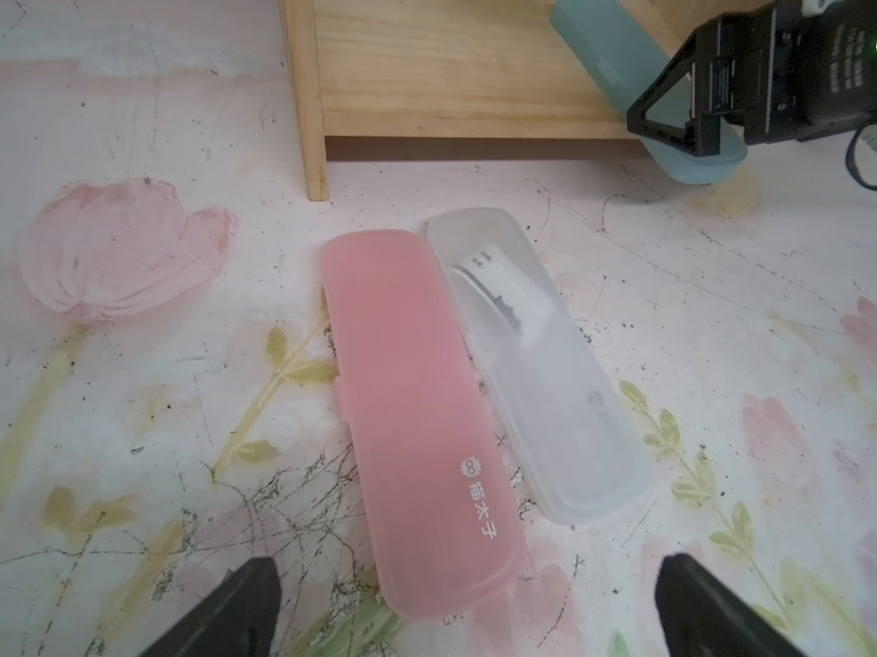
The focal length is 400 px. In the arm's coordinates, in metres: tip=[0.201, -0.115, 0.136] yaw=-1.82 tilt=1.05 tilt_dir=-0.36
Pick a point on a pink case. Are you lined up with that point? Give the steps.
Pink case: pixel (418, 405)
Going straight down, the gripper lands at: (421, 601)
Gap right in the picture ≈ -0.008 m
Gap up in the picture ≈ 0.088 m
Picture right, in the arm's axes = (cos(yaw), sin(yaw)) = (cos(-1.82), sin(-1.82)) = (-0.247, -0.969)
Picture up, in the arm's axes = (-sin(yaw), cos(yaw)) = (0.969, -0.247)
Move = gap right × picture right + gap up × picture up = -0.008 × (-0.247, -0.969) + 0.088 × (0.969, -0.247) = (0.087, -0.014) m
Goal = tip + move = (0.201, -0.115) + (0.087, -0.014) = (0.288, -0.129) m
Distance to move = √(0.087² + (-0.014)²) = 0.088 m
Lined up (within 0.02 m)? 0.088 ≥ 0.02, so no
